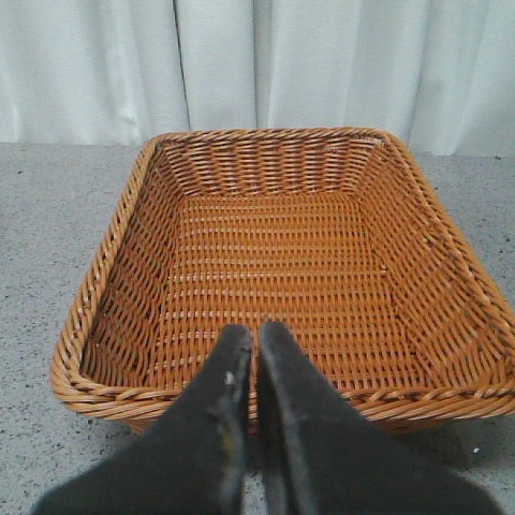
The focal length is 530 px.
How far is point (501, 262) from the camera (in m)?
0.451
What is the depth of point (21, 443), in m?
0.301
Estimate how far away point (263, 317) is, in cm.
37.0
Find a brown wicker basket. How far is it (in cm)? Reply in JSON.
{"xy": [313, 230], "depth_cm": 46.5}
